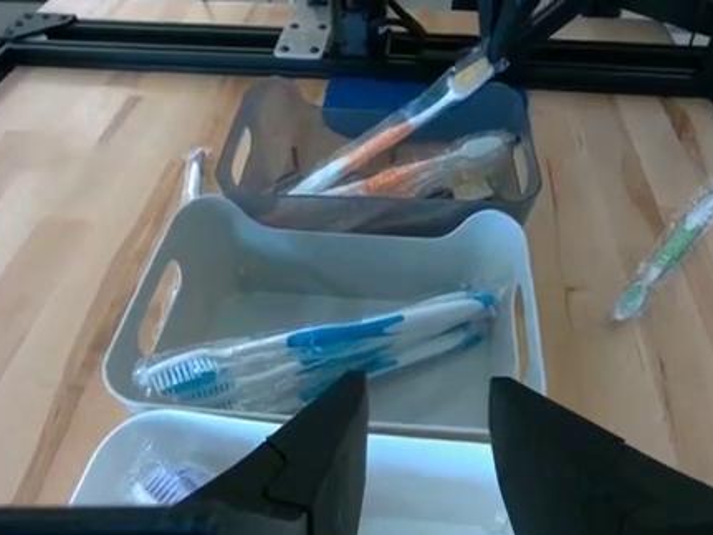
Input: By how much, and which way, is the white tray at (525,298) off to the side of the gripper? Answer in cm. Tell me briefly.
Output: Close to 6.2 centimetres right.
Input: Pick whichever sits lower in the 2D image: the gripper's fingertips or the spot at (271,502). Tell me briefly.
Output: In the 2D image, the spot at (271,502) appears lower than the gripper's fingertips.
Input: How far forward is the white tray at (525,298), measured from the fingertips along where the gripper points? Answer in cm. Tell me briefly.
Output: Roughly 15.6 centimetres.
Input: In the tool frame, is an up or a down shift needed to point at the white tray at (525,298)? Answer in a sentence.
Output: Shift down.
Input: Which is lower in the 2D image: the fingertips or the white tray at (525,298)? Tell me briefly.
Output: In the 2D image, the fingertips appear lower than the white tray at (525,298).
